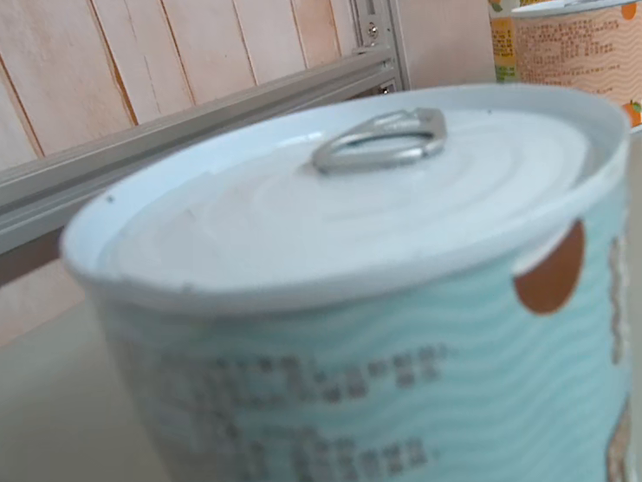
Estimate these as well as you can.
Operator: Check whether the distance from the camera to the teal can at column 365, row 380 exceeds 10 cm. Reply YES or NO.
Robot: NO.
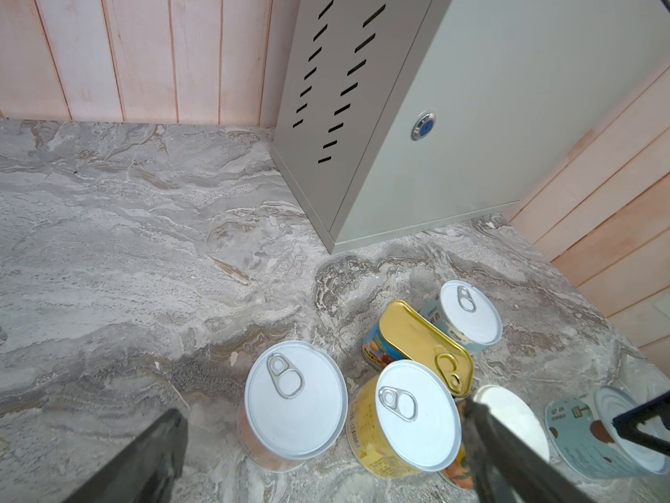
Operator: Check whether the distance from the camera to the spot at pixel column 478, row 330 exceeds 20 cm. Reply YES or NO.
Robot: YES.
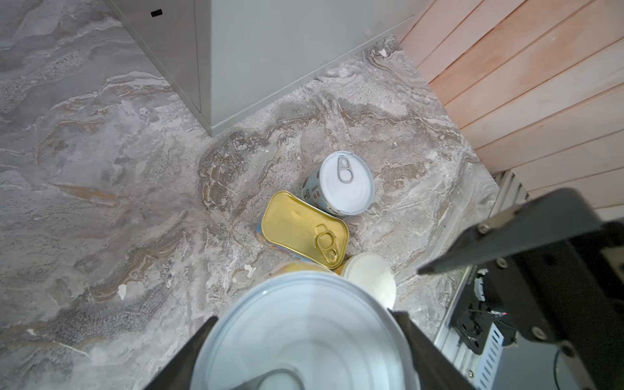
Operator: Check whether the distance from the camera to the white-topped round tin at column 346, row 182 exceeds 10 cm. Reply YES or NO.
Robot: YES.
